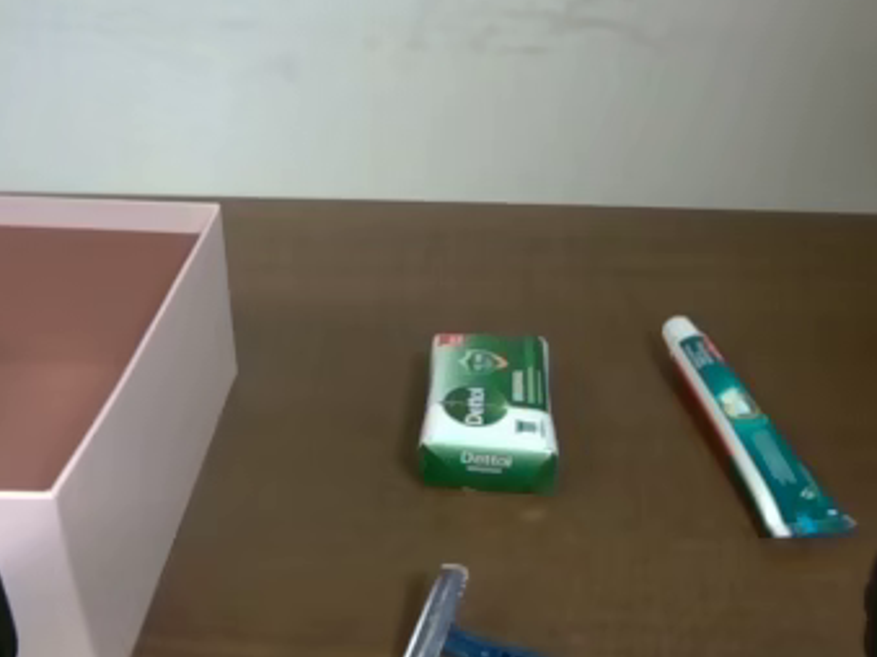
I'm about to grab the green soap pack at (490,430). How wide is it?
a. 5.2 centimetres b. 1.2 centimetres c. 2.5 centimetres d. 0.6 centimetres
a
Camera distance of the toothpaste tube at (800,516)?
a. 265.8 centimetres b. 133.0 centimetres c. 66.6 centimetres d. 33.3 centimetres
d
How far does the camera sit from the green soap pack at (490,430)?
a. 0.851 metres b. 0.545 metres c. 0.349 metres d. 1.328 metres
c
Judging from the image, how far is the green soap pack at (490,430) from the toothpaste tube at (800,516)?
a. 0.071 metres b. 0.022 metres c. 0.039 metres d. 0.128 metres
d
